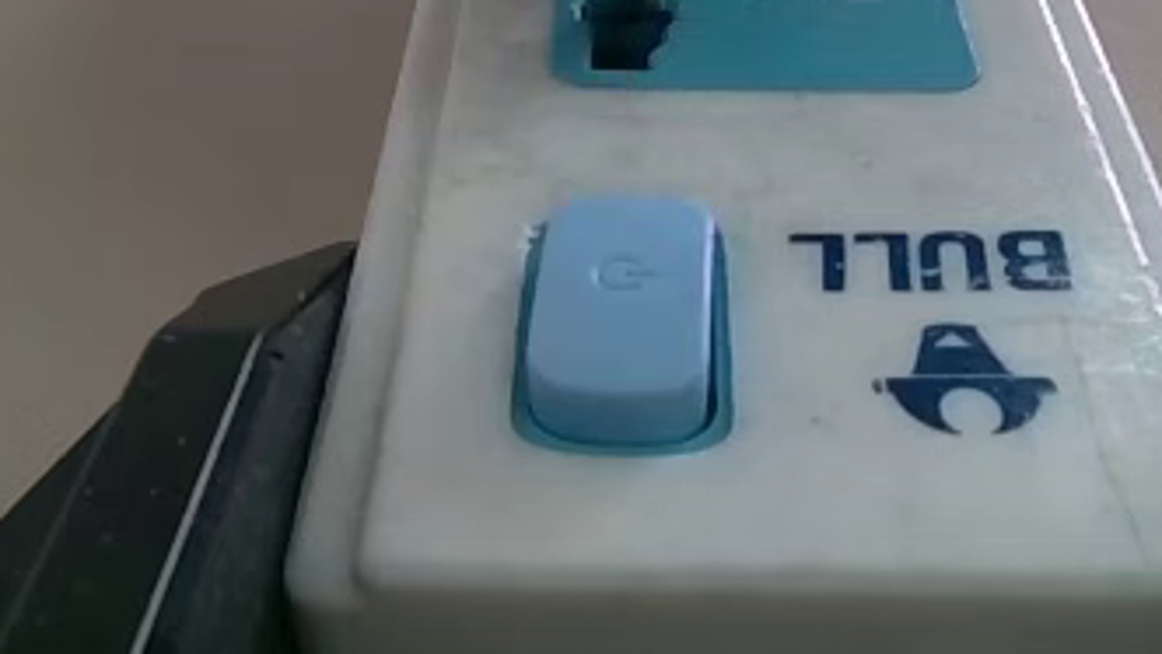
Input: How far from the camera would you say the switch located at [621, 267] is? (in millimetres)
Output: 84mm
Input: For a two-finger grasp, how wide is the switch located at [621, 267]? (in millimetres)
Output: 11mm
